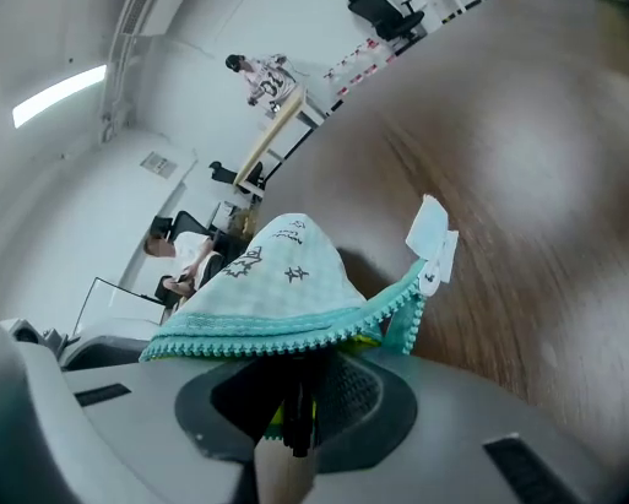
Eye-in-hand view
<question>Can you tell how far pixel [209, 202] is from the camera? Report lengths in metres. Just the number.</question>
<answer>3.04</answer>
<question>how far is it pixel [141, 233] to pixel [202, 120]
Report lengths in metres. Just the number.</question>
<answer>2.21</answer>
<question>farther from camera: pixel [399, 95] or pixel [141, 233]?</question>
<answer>pixel [141, 233]</answer>
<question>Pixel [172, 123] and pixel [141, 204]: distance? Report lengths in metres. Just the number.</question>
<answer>1.72</answer>
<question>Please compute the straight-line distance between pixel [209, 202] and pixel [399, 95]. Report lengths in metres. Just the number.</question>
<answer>3.54</answer>
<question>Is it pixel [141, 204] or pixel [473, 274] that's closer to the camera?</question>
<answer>pixel [473, 274]</answer>
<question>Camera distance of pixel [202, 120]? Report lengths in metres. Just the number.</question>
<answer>2.53</answer>
